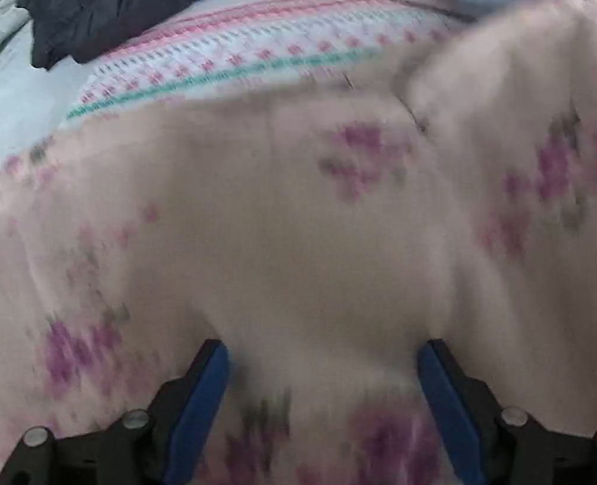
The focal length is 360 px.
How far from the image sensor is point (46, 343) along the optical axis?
0.421 feet

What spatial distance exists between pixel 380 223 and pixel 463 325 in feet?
0.165

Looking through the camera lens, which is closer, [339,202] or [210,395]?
[210,395]

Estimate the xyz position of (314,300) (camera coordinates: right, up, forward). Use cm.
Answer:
(0.5, -2.0, 12.8)

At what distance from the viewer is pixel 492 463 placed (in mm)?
58

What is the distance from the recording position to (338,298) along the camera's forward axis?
12.7 centimetres

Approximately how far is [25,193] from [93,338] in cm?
11.0

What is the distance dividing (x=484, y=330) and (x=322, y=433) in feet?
0.214

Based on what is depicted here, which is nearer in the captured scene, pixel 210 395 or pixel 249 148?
pixel 210 395

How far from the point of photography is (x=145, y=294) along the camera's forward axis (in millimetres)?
136

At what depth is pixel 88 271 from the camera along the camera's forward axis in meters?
0.143

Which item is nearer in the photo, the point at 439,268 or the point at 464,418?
the point at 464,418

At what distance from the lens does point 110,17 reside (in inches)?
12.94

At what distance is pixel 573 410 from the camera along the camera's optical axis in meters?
0.085

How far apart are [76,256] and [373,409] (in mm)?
143

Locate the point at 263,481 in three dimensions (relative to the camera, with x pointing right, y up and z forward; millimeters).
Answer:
(-13, -77, 100)

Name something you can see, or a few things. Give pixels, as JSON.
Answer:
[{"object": "patterned bedspread", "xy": [242, 56]}]

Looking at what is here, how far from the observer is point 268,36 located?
31.8 cm
